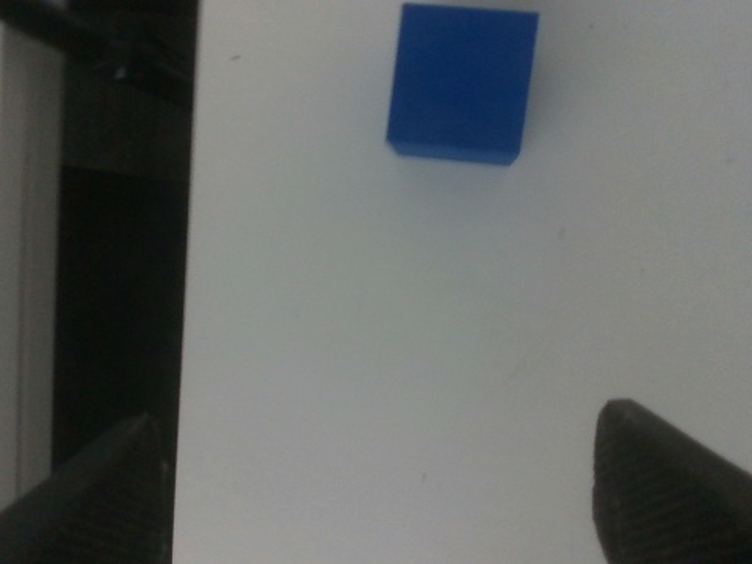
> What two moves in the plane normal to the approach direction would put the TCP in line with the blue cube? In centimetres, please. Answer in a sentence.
Getting the TCP in line with the blue cube takes 3.3cm right and 6.0cm up.
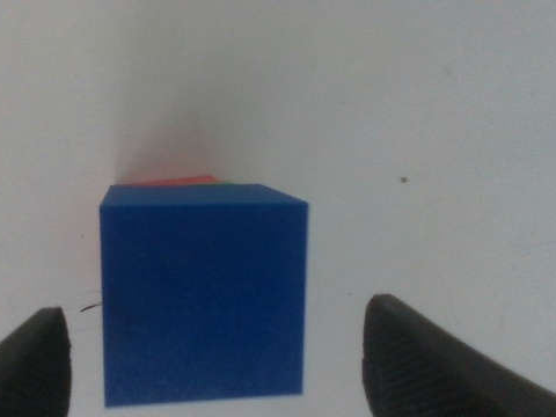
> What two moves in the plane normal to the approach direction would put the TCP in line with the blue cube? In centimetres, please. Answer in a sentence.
Getting the TCP in line with the blue cube takes 0.4cm left and 0.3cm up.
